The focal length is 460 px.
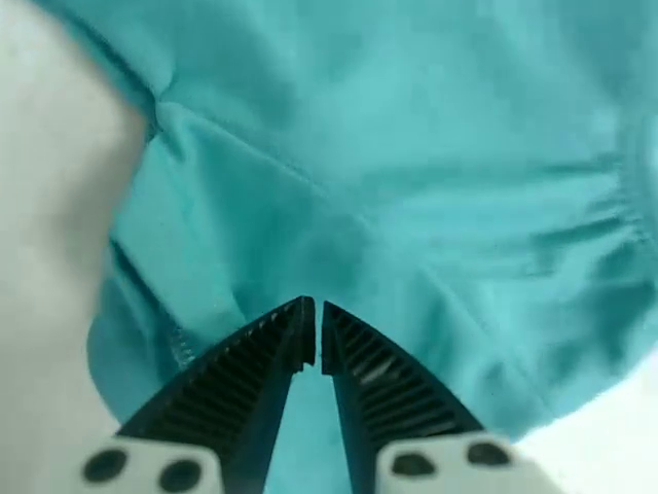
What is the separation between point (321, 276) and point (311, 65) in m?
0.06

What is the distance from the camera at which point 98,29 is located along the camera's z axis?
127mm

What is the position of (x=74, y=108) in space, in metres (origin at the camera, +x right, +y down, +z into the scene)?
(-0.073, -0.039, 0.129)

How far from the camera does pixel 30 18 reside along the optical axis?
0.13m

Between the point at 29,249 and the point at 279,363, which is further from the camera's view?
the point at 29,249

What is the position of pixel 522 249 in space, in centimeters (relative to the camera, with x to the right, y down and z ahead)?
(5.9, 0.1, 14.8)

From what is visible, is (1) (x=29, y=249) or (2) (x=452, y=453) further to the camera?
(1) (x=29, y=249)

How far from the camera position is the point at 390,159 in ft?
0.46

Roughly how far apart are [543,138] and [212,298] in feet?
0.37

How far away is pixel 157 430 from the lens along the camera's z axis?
8.2 centimetres

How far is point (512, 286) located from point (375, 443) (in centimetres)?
8.6

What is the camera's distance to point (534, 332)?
0.489 ft

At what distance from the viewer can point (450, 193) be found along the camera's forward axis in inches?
5.61

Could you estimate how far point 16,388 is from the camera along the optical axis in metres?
0.13

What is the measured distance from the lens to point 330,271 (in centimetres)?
14.0

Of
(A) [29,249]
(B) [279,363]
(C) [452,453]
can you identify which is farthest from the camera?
(A) [29,249]

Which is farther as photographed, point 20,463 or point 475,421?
point 20,463

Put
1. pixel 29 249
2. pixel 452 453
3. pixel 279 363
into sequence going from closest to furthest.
pixel 452 453 → pixel 279 363 → pixel 29 249

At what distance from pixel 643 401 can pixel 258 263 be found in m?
0.14

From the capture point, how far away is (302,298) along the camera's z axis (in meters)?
0.13

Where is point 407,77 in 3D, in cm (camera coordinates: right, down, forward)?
(2.1, -5.1, 14.0)

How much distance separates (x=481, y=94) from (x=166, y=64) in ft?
0.31

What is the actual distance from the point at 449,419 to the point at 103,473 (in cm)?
5.8
